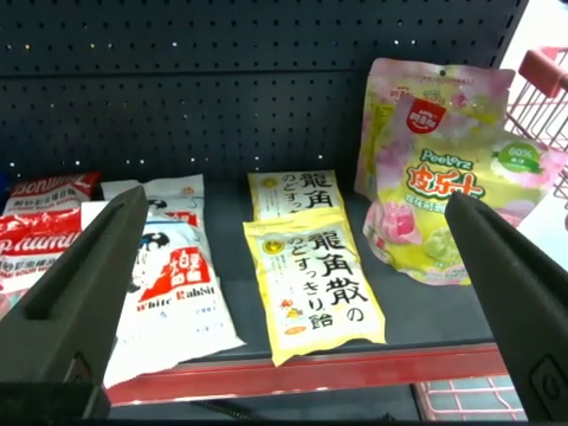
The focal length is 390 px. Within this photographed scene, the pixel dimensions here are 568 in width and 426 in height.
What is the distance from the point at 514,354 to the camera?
95 mm

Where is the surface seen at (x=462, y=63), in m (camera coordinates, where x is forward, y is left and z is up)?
(0.429, -0.193, 0.162)

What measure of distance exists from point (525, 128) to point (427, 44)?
0.140 metres

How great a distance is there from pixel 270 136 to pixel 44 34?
0.824 feet

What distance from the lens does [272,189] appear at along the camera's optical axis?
47.1 centimetres

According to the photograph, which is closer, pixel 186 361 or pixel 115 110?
pixel 186 361

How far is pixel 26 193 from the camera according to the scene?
45.3cm

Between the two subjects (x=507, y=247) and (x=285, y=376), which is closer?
(x=507, y=247)

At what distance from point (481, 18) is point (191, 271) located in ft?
1.242

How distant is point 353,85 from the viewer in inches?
17.15

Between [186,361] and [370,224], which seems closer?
[186,361]

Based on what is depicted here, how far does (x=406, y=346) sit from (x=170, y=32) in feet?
1.227

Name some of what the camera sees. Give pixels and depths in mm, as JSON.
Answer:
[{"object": "flat snack bags", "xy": [314, 278], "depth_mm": 382}]

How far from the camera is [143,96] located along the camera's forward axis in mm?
420

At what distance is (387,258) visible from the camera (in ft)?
1.378

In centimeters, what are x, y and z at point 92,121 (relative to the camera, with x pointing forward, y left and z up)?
(43.4, 21.7, 10.4)

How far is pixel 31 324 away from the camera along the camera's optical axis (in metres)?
0.074

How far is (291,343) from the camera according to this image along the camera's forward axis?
0.340 metres
